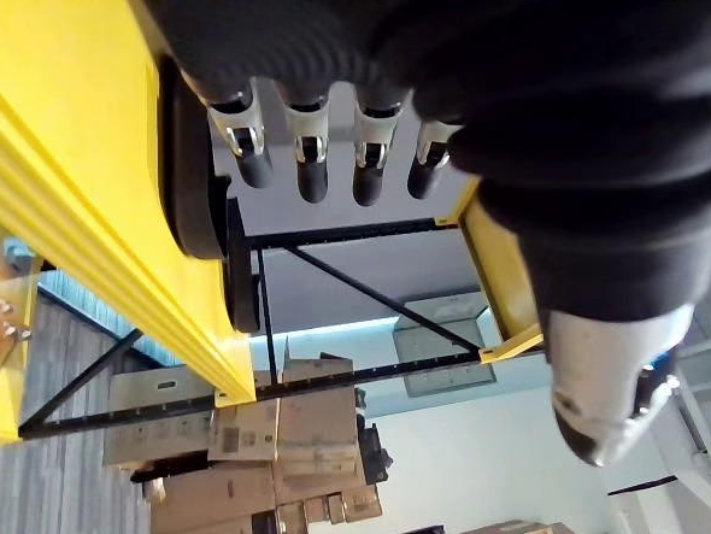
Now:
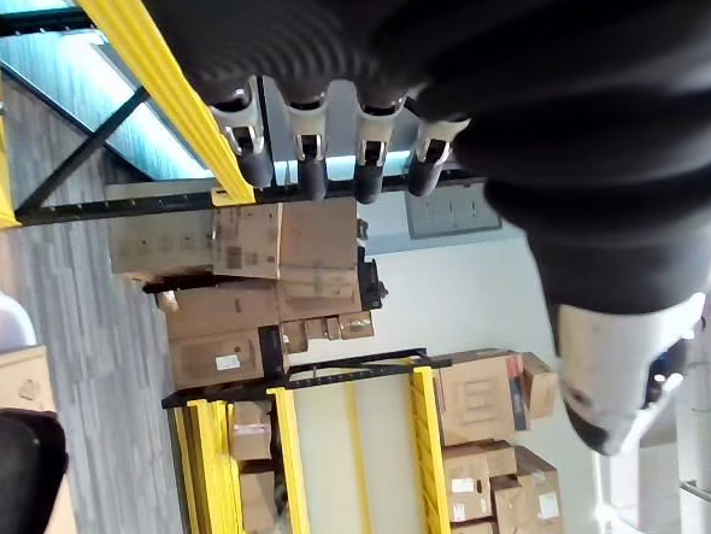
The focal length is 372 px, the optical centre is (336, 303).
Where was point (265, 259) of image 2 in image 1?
[263, 439]
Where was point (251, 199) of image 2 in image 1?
[252, 398]
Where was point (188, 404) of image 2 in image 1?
out of view
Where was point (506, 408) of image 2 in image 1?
out of view
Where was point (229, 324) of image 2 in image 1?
[219, 513]
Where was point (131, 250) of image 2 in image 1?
[127, 438]
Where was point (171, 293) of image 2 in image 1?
[160, 480]
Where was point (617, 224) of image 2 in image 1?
on the gripper
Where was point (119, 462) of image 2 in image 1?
out of view
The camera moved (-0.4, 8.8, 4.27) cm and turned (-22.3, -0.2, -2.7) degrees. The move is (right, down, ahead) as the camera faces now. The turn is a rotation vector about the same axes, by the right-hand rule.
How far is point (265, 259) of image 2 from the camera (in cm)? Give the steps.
Match in image 1: (263, 439)
Lens distortion: small
Without the rotation = (263, 439) rotated by (22.3, 0.2, 2.7) degrees = (266, 285)
Parallax in y = 285 - 259 = 26 px
Pixels from centre = 285 - 303 = -18 px
Depth = (focal length * move down - pixels from centre * move ahead) / parallax = (372 * 8.8 - (-18) * 4.27) / 26 = (3273.6 - (-76.86)) / 26 = 3350.46 / 26 = 128.9 cm
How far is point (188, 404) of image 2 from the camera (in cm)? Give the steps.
Match in image 1: out of view, so can't triangulate
Estimated depth ≈ 143.8 cm
